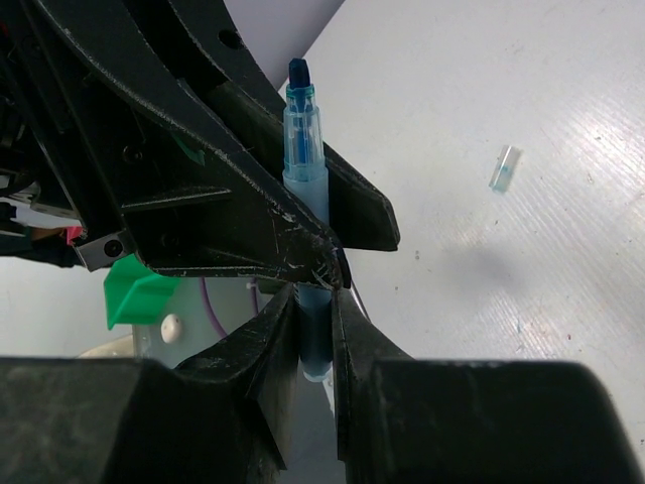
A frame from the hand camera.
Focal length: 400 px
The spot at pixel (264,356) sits 3.1 inches from the camera.
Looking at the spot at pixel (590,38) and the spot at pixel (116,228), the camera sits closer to the spot at pixel (116,228).
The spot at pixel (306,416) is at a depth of 18.3 inches.
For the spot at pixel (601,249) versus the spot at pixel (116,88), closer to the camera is the spot at pixel (116,88).
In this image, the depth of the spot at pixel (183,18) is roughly 4.6 inches.
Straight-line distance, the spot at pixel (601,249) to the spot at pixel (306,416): 13.8 inches.
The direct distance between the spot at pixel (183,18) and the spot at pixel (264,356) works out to 4.0 inches.
